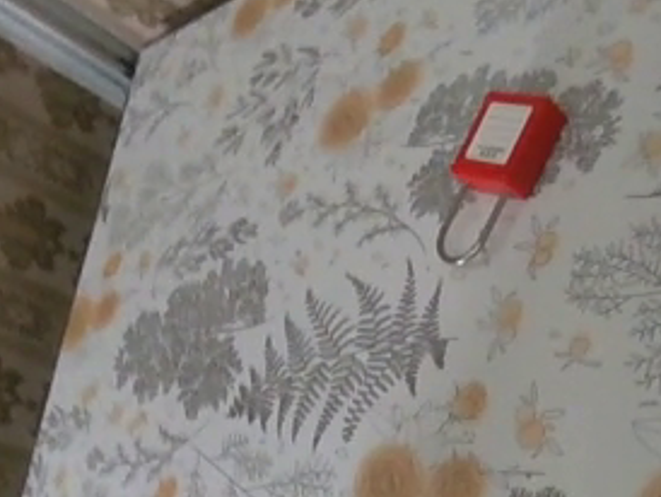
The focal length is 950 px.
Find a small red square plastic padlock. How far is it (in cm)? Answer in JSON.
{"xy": [519, 126], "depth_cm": 44.0}
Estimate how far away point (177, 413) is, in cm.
59.9
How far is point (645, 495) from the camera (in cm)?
35.9
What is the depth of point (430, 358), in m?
0.460
